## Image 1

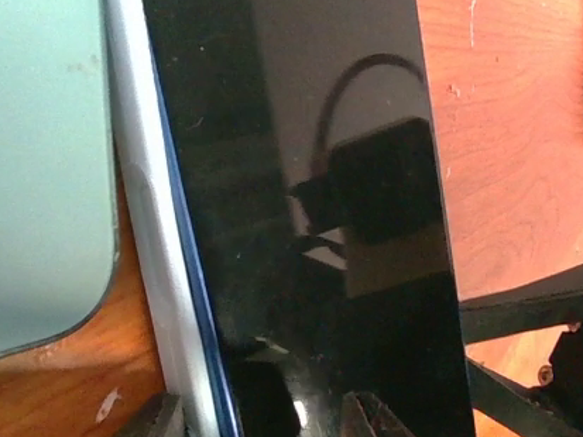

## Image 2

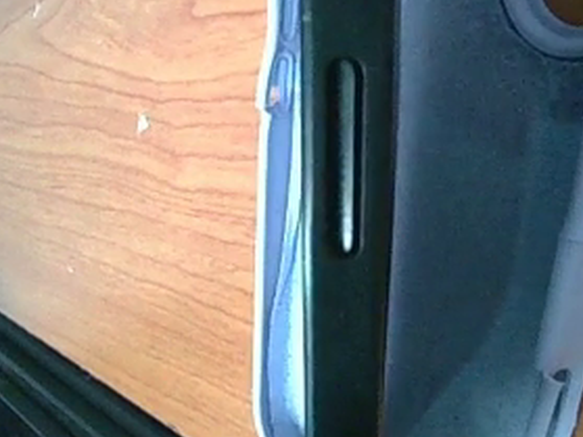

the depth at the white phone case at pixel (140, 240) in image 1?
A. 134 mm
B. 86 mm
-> B.
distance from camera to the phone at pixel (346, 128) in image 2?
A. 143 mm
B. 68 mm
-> B.
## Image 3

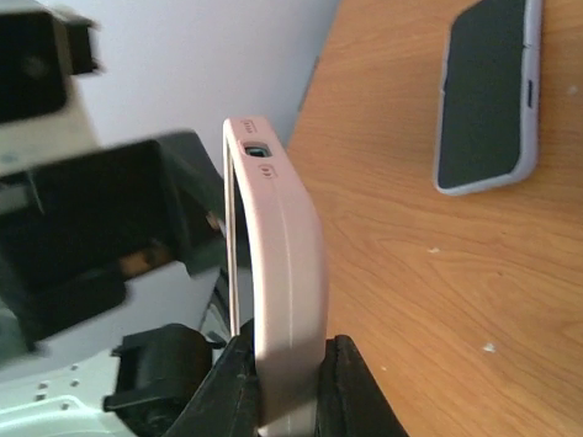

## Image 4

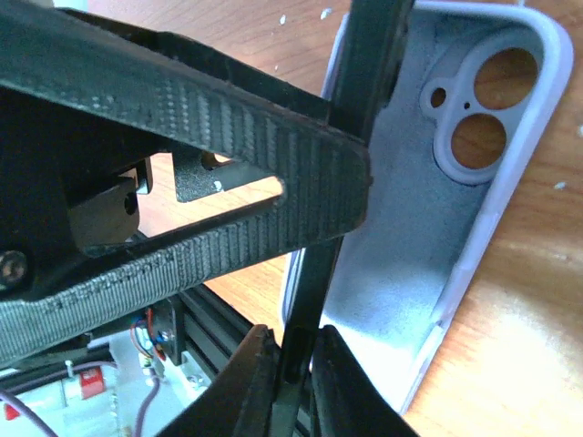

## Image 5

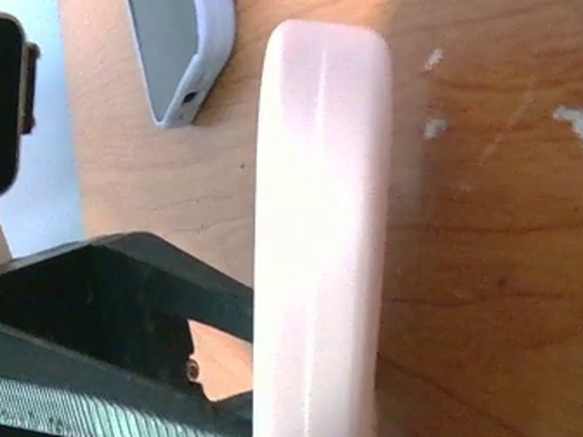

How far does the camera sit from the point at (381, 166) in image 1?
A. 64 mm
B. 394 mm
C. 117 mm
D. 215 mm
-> C.
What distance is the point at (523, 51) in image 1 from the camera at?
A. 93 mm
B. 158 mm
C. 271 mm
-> C.
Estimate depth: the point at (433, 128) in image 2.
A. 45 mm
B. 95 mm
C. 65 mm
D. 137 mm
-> D.
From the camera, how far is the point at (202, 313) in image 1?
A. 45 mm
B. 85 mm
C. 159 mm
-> B.
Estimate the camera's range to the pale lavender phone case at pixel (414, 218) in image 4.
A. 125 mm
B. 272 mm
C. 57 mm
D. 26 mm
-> A.
